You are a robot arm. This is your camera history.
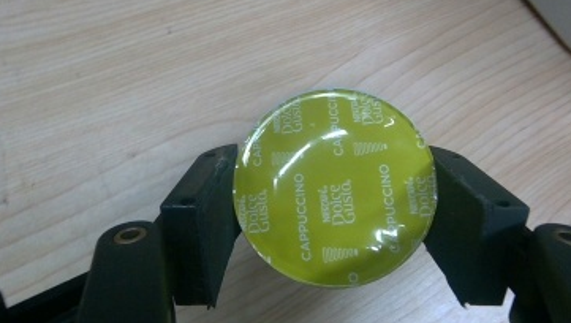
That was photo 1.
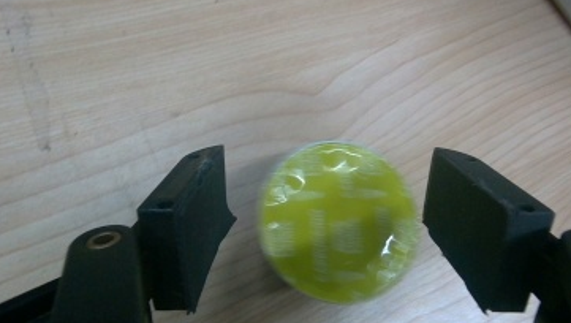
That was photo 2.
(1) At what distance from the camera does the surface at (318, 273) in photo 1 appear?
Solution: ~76 mm.
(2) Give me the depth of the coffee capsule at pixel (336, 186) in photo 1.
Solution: ~78 mm.
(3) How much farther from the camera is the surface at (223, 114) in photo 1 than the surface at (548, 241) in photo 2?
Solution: 99 mm.
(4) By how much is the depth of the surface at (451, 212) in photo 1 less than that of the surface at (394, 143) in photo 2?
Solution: 86 mm.
